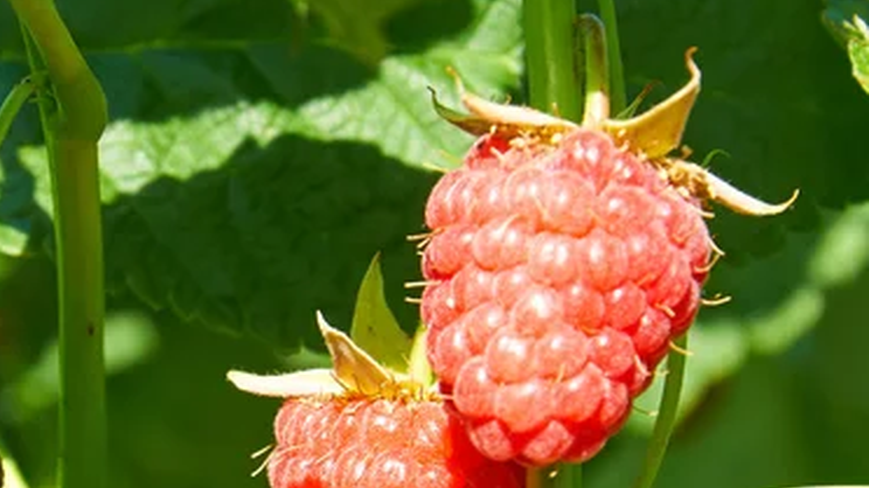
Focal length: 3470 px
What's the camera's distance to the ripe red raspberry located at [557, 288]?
Roughly 22.8 centimetres.
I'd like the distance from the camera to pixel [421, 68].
27.2 centimetres, roughly.
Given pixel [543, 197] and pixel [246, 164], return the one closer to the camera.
The closer one is pixel [543, 197].
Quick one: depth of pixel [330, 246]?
Depth: 27.1 centimetres.
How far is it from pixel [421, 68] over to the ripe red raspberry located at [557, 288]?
Roughly 4.9 centimetres in a straight line.
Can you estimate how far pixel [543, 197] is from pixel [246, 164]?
It comes to 5.1 centimetres.
